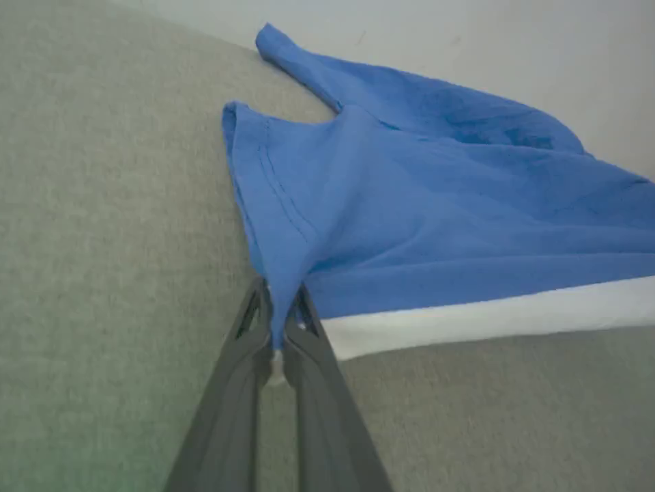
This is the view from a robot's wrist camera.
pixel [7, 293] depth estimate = 0.092 meters
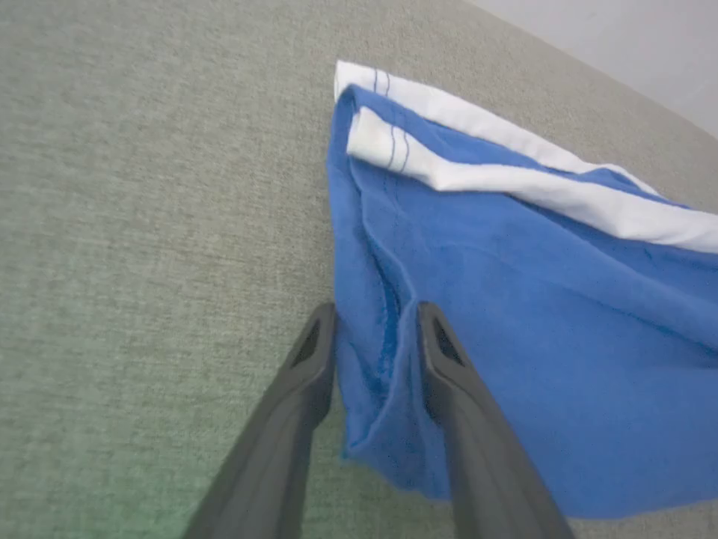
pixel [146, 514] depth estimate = 0.086 meters
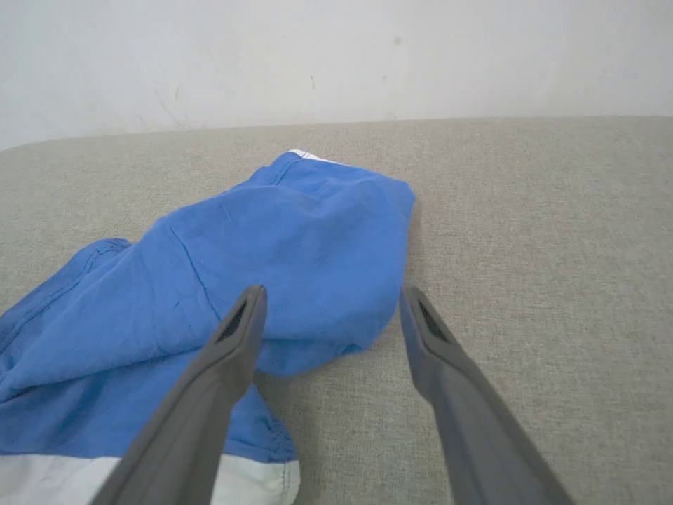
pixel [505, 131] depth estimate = 0.356 meters
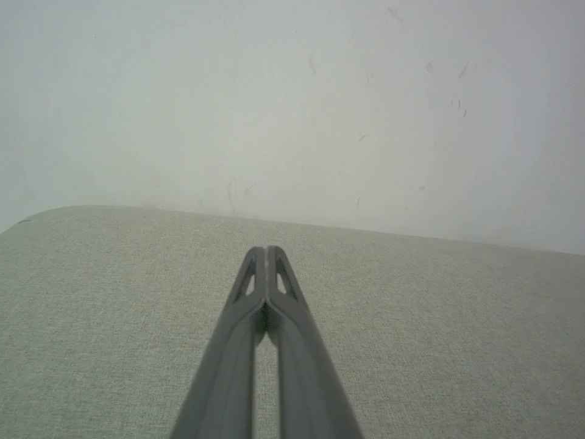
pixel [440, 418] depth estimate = 0.211 meters
